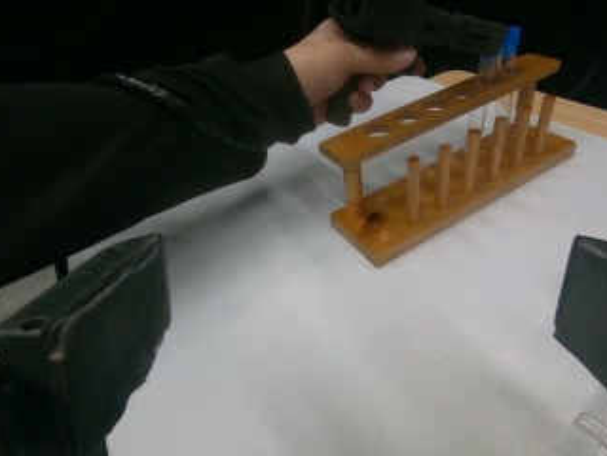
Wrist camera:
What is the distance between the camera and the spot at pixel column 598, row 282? ~3.0 in
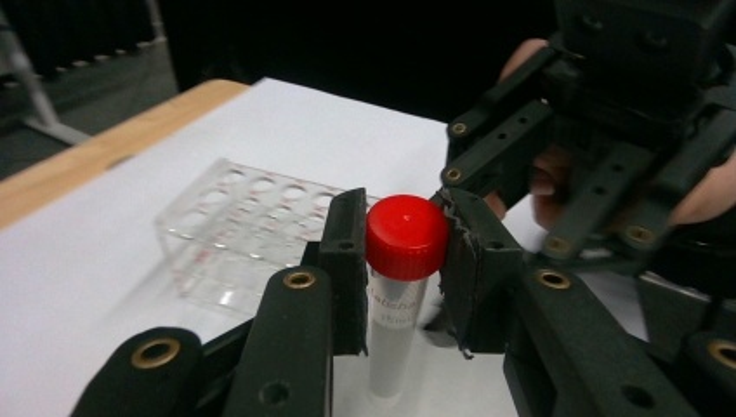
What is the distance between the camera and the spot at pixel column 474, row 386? ~9.5 in
